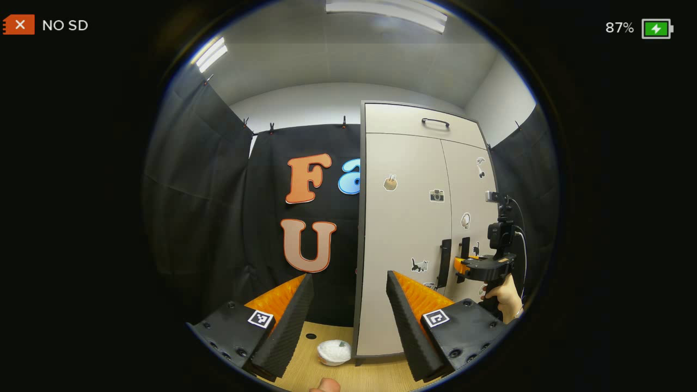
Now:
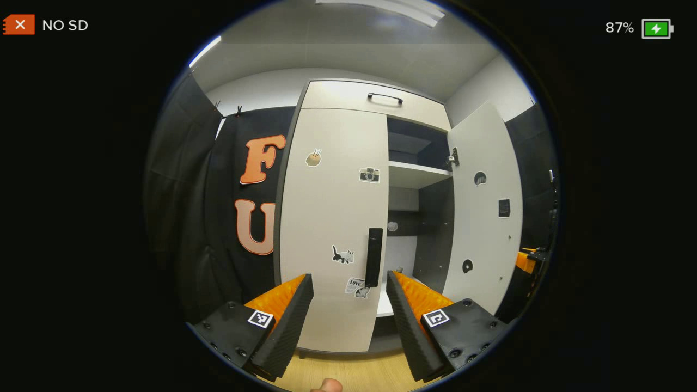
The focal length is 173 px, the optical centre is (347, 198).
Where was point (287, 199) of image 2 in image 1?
[369, 220]
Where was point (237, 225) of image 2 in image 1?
[284, 244]
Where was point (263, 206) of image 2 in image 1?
[315, 225]
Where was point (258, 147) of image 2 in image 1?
[302, 166]
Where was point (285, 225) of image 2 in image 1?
[368, 243]
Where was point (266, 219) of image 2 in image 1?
[319, 238]
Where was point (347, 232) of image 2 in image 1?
[422, 244]
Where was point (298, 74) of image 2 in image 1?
[326, 89]
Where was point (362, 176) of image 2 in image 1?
[432, 197]
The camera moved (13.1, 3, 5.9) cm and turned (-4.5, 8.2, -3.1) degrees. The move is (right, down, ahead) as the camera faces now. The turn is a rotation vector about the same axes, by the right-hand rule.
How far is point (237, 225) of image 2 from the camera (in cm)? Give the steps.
In image 1: (284, 244)
Lens distortion: too large to triangulate
Estimated depth ≈ 99.6 cm
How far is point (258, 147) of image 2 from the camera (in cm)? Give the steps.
In image 1: (302, 166)
Lens distortion: too large to triangulate
Estimated depth ≈ 104.1 cm
